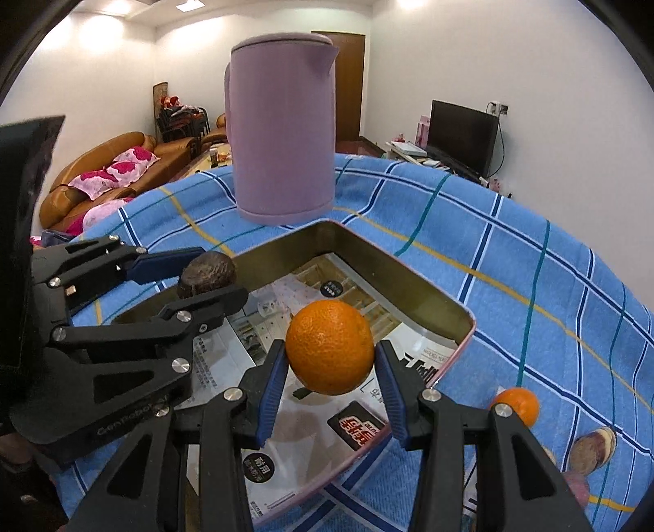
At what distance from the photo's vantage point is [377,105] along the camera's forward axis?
114.34 inches

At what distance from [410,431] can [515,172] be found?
1.718m

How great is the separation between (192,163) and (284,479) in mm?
2100

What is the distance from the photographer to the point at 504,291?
0.214 m

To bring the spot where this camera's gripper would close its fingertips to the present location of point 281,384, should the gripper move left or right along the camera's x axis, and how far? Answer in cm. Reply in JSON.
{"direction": "left", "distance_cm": 2.2}

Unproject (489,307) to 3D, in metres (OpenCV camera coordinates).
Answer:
(0.150, 0.025, 0.202)

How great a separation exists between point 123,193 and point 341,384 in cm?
220.7

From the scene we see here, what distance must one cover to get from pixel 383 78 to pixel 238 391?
12.657 ft

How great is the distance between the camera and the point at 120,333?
0.072 meters

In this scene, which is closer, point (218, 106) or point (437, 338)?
point (437, 338)

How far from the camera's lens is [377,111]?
2953 millimetres

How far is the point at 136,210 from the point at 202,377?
0.280m

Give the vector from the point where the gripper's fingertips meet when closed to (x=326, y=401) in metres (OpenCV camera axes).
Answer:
(-0.003, 0.037, 0.013)

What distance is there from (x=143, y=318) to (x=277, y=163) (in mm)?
203

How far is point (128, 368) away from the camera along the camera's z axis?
2.49 inches

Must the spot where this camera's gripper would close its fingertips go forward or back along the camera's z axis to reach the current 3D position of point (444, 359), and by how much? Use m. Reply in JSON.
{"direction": "forward", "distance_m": 0.024}

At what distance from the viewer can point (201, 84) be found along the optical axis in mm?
2630

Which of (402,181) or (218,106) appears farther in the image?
(218,106)

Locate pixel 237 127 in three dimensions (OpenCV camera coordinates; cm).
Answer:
(-10.6, -17.5, 23.4)

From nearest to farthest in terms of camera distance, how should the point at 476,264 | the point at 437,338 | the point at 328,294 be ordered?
the point at 437,338, the point at 328,294, the point at 476,264

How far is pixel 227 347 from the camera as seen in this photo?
16.6 centimetres

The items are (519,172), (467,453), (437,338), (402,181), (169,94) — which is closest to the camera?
(467,453)

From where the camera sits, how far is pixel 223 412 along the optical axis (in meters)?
0.067

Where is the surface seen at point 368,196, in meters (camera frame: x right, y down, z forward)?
(0.053, -0.116, 0.327)

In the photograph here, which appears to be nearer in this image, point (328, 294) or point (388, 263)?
point (388, 263)

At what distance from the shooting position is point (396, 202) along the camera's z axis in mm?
302

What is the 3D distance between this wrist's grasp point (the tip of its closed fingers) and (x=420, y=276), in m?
0.078
